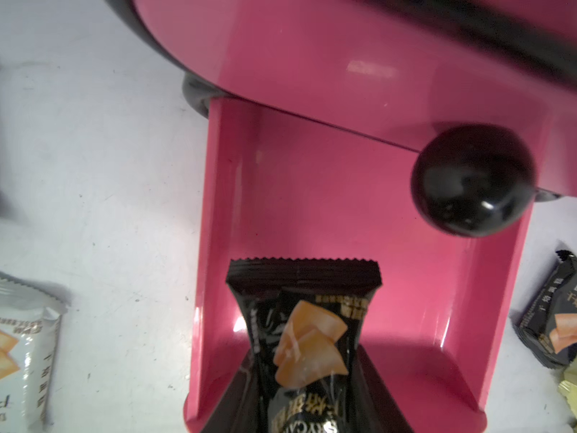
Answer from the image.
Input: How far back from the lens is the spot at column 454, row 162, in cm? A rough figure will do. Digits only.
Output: 6
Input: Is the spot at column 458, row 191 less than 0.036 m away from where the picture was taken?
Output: no
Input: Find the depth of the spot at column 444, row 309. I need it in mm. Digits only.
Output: 172
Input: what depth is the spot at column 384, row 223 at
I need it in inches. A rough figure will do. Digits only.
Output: 6
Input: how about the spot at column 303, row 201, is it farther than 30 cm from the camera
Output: no
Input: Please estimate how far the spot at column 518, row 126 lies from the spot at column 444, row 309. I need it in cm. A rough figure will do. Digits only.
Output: 15
